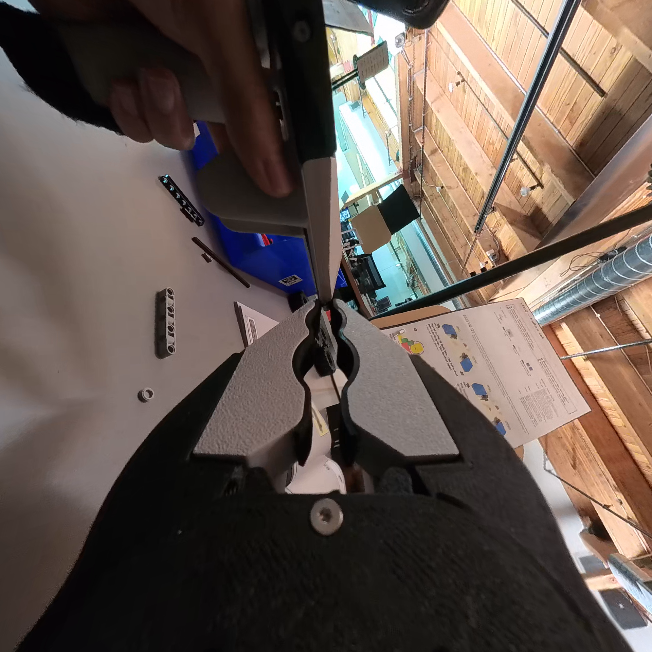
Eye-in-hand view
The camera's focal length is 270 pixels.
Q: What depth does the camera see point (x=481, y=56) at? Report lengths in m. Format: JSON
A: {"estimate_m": 3.588}
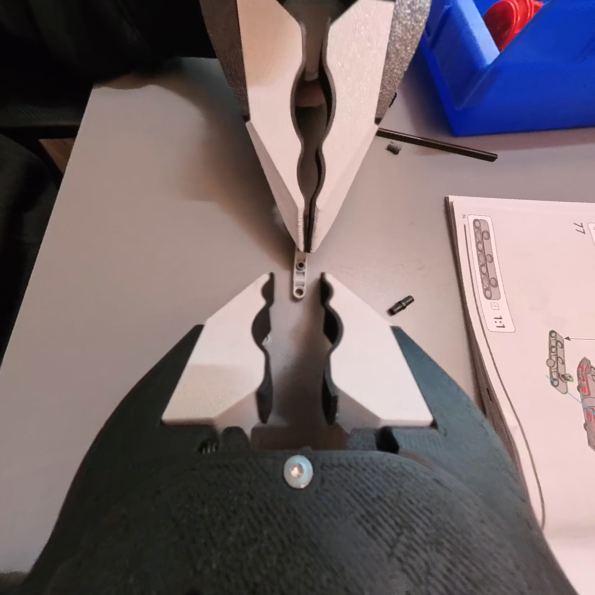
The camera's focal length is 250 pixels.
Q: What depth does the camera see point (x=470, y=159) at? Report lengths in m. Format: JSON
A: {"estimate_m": 0.190}
